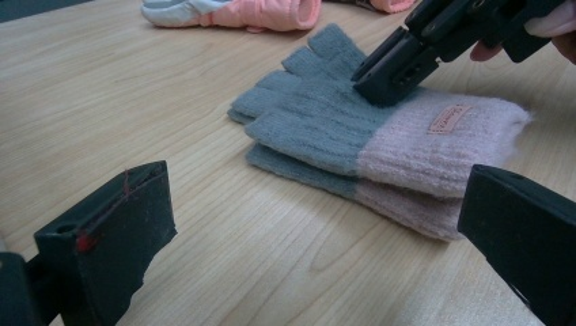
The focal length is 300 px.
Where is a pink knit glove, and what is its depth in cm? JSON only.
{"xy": [279, 15], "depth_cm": 27.8}
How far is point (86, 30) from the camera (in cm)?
33.0
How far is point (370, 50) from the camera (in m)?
0.28
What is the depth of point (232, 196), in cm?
15.6
